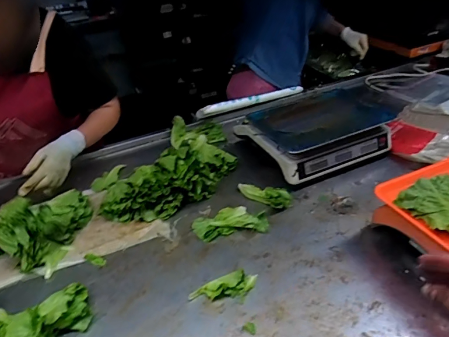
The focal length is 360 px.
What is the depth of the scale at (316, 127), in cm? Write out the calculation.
Opposite edges: (263, 148), (399, 103)
Physical size ≈ 40.7 cm
Size in pixels = √((399 - 263)² + (148 - 103)²) = 143 px
Depth = focal length · physical size / size in pixels = 360 · 40.7 / 143 = 102.5 cm
